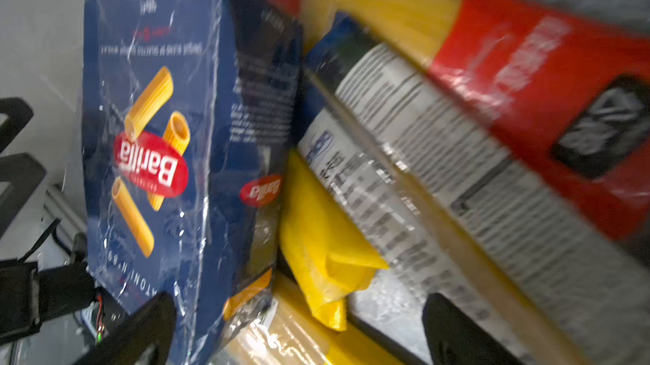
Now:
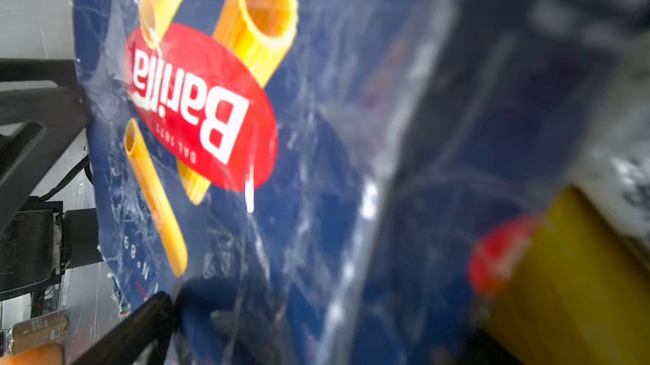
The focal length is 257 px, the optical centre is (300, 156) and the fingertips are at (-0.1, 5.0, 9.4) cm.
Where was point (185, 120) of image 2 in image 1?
[150, 172]
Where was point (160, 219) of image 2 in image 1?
[135, 227]
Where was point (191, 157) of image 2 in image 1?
[154, 188]
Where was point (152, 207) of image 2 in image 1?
[130, 222]
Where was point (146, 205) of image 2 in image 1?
[125, 224]
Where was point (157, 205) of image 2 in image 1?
[134, 219]
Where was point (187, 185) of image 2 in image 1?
[152, 203]
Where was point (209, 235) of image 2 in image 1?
[164, 223]
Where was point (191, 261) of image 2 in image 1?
[156, 242]
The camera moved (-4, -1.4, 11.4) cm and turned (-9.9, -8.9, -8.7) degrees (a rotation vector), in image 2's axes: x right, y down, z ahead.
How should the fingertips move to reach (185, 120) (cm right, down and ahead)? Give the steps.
In image 1: (150, 172)
Lens distortion: small, but non-square pixels can throw off triangulation
Depth by eye ≈ 7.5 cm
Right of the camera = (x − centre x) × depth / focal length = (185 − 300) × 7.5 / 257 = -3.4 cm
Down from the camera = (y − centre y) × depth / focal length = (120 − 156) × 7.5 / 257 = -1.1 cm
From the fingertips = (right, down, depth) − fingertips = (-3.4, -1.1, 7.5) − (-0.1, 5.0, 9.4) = (-3.3, -6.1, -1.9) cm
Between the fingers? no
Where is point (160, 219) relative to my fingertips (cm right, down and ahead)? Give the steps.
In image 1: (135, 227)
Lens distortion: small, but non-square pixels can throw off triangulation
Depth by eye ≈ 9.3 cm
Right of the camera ≈ -5.1 cm
Down from the camera ≈ 2.1 cm
From the fingertips = (right, down, depth) − fingertips = (-5.1, 2.1, 9.3) − (-0.1, 5.0, 9.4) = (-5.0, -2.9, -0.1) cm
Between the fingers? no
